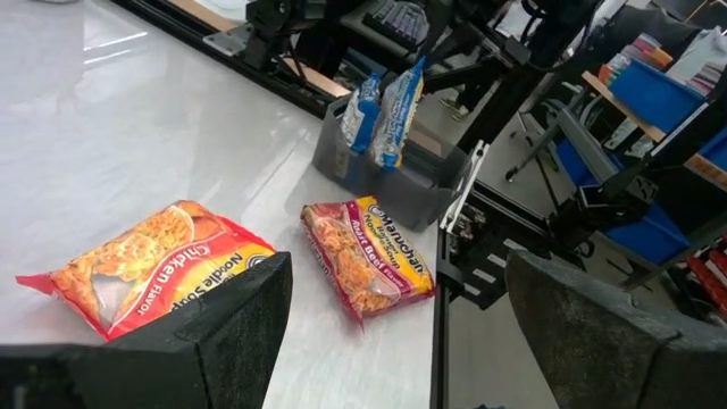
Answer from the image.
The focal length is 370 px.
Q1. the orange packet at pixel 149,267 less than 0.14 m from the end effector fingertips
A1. No

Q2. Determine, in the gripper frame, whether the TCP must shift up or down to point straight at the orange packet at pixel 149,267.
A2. Down

